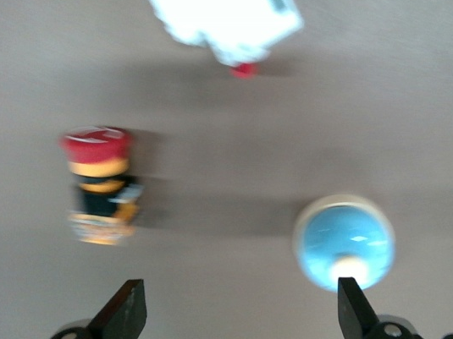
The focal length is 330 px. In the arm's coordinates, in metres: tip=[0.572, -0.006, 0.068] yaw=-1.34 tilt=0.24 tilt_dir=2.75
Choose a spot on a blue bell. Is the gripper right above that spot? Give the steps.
Blue bell: pixel (344, 242)
Going straight down, the gripper lands at: (261, 213)
Error right in the image ≈ 0.054 m
Error up in the image ≈ 0.000 m
Image right, in the arm's axes = (cos(yaw), sin(yaw)) = (cos(-1.34), sin(-1.34)) = (0.229, -0.973)
Image up, in the arm's axes = (-sin(yaw), cos(yaw)) = (0.973, 0.229)
Move = error right × image right + error up × image up = 0.054 × (0.229, -0.973) + 0.000 × (0.973, 0.229) = (0.012, -0.053) m
Goal = tip + move = (0.572, -0.006) + (0.012, -0.053) = (0.584, -0.059) m
Length of the move = √(0.012² + (-0.053)²) = 0.054 m
Lined up (within 0.02 m)? 0.054 ≥ 0.02, so no
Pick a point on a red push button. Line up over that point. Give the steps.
Red push button: pixel (97, 183)
Going straight down, the gripper lands at: (261, 213)
Error right in the image ≈ -0.105 m
Error up in the image ≈ 0.031 m
Image right, in the arm's axes = (cos(yaw), sin(yaw)) = (cos(-1.34), sin(-1.34)) = (0.229, -0.973)
Image up, in the arm's axes = (-sin(yaw), cos(yaw)) = (0.973, 0.229)
Move = error right × image right + error up × image up = -0.105 × (0.229, -0.973) + 0.031 × (0.973, 0.229) = (0.006, 0.109) m
Goal = tip + move = (0.572, -0.006) + (0.006, 0.109) = (0.578, 0.103) m
Length of the move = √(0.006² + 0.109²) = 0.109 m
Lined up before moving (within 0.02 m)? 0.109 ≥ 0.02, so no
